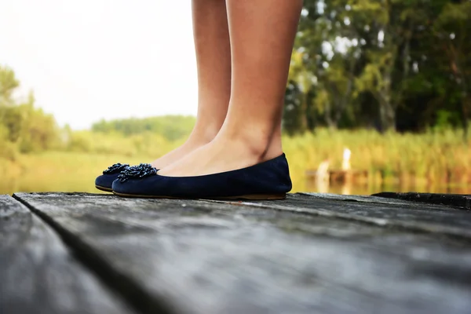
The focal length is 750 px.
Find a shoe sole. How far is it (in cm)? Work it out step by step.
Position in the image: (239, 197)
Edges: (113, 192), (286, 197)
Apparent span = sqrt((286 - 113)^2 + (197 - 192)^2) = 173 px
Actual span: about 24.5 cm
Depth = focal length * actual span / apparent span = 750 * 24.5 / 173 = 106.2 cm
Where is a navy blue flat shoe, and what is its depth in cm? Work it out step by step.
Position in the image: (208, 184)
Edges: (112, 185), (290, 180)
Apparent span = sqrt((290 - 112)^2 + (185 - 180)^2) = 178 px
Actual span: about 25.0 cm
Depth = focal length * actual span / apparent span = 750 * 25.0 / 178 = 105.3 cm
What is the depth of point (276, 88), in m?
1.054
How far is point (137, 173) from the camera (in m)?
1.083
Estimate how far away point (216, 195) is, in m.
1.045
